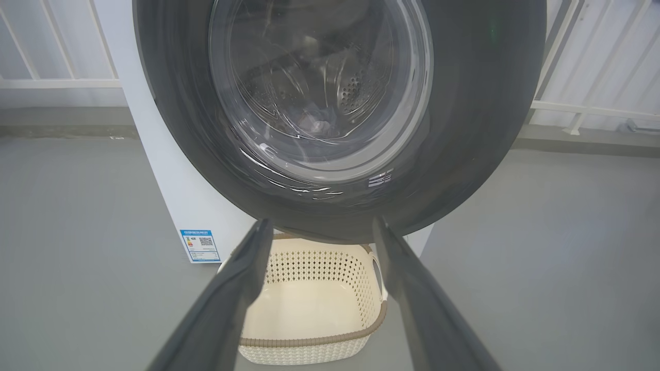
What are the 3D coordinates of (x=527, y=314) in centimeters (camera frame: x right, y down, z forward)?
(44.7, 30.9, 55.0)

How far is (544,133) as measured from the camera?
1402mm

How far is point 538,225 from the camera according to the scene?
82.5 cm

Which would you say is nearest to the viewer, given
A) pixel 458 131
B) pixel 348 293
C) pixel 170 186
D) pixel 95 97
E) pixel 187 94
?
pixel 458 131

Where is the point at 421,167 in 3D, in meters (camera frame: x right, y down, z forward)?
(0.116, -0.015, 0.322)

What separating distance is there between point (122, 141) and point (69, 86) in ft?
1.18

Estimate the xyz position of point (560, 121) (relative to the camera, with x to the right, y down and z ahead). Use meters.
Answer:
(1.370, -0.349, 1.444)

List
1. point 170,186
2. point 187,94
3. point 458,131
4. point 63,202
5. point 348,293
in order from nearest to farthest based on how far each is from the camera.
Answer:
1. point 458,131
2. point 187,94
3. point 170,186
4. point 348,293
5. point 63,202

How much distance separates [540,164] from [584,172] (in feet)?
0.64

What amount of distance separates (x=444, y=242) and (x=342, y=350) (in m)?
0.47

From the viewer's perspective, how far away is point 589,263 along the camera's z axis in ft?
2.27

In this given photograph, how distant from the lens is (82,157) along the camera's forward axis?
0.88 meters

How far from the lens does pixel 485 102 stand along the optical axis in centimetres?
25.2

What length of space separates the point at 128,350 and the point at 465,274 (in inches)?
29.96

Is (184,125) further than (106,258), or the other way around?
(106,258)

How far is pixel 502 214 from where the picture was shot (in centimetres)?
86.7

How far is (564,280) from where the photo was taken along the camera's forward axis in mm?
636

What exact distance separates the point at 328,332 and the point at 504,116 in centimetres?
48.5

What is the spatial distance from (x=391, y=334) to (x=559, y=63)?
1.59 m

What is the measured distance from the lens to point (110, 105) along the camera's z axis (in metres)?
1.07

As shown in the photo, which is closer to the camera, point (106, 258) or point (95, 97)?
point (106, 258)

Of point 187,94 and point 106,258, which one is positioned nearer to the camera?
point 187,94

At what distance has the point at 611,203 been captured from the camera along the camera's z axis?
967 millimetres
